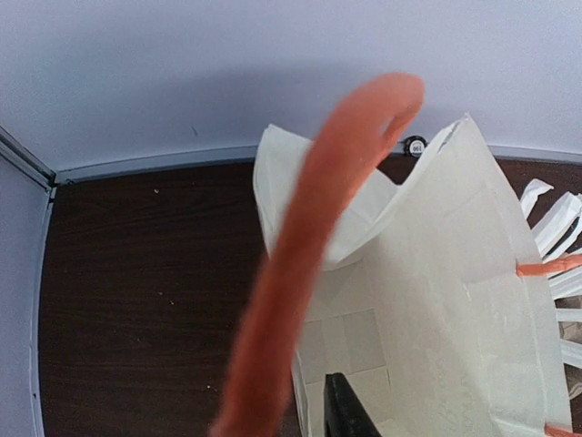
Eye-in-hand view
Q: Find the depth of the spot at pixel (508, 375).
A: Roughly 0.108 m.
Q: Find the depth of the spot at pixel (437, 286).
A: Roughly 0.174 m.
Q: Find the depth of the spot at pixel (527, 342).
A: Roughly 0.099 m.
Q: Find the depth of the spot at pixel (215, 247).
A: Roughly 0.373 m.
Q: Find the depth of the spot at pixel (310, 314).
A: Roughly 0.348 m.
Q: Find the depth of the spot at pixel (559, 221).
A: Roughly 0.167 m.
